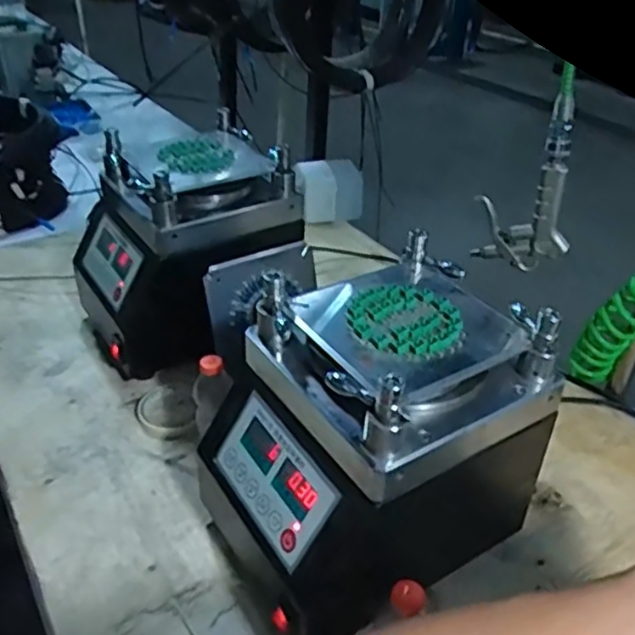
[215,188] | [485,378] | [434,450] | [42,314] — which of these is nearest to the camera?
[434,450]

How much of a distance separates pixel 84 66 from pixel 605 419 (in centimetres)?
244.9

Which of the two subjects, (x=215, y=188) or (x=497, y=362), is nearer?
(x=497, y=362)

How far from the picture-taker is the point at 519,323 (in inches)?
24.08

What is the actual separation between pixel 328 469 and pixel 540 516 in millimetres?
344

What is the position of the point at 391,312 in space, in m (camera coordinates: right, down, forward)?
(0.068, -0.004, 0.606)

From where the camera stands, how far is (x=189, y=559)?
707 millimetres

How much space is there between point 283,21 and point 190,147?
17.28 inches

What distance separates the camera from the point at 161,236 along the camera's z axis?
2.681 ft

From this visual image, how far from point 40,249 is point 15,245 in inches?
2.85

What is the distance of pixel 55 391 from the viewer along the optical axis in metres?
0.919

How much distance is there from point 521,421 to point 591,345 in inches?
14.23

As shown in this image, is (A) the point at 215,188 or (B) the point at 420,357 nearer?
(B) the point at 420,357

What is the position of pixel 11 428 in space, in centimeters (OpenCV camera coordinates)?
(-41.8, 15.1, 90.1)

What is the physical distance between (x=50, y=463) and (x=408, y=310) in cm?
50.2

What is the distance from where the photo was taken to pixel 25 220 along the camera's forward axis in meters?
1.395

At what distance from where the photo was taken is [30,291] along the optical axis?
1.121 metres

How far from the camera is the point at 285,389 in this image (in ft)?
1.983

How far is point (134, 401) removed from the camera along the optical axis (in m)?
0.905

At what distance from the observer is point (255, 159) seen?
972mm

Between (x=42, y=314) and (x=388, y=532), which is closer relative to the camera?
(x=388, y=532)

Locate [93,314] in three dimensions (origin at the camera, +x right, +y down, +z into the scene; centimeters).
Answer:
(-35.8, -0.5, 105.7)

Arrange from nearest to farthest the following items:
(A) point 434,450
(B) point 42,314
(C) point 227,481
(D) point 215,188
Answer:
(A) point 434,450
(C) point 227,481
(D) point 215,188
(B) point 42,314
